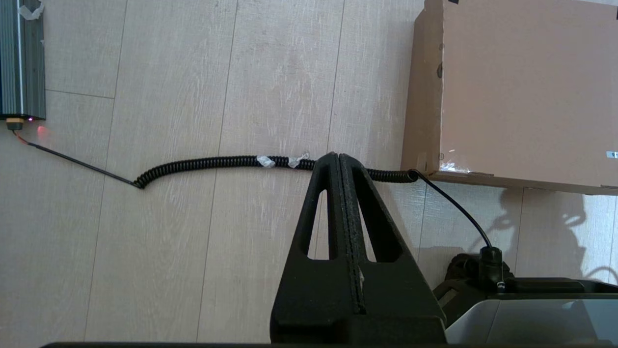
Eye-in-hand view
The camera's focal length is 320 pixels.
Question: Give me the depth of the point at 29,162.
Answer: 62.1 cm

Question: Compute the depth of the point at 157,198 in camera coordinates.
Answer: 63.1 cm

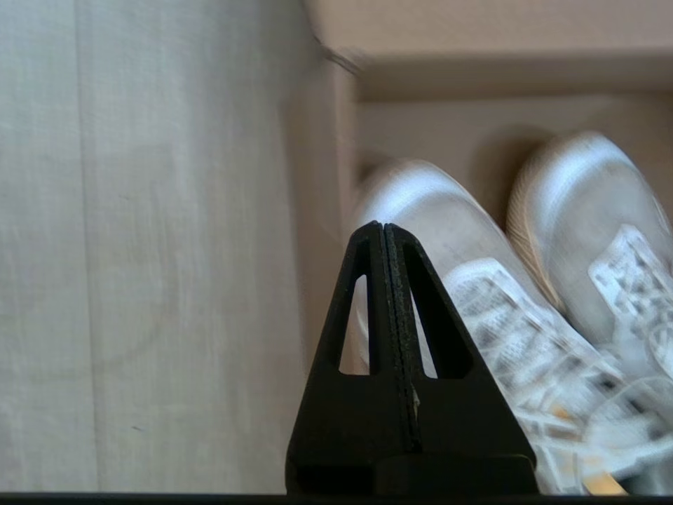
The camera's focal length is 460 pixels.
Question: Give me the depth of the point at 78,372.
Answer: 26.3 cm

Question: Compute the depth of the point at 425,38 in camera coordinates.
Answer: 15.7 cm

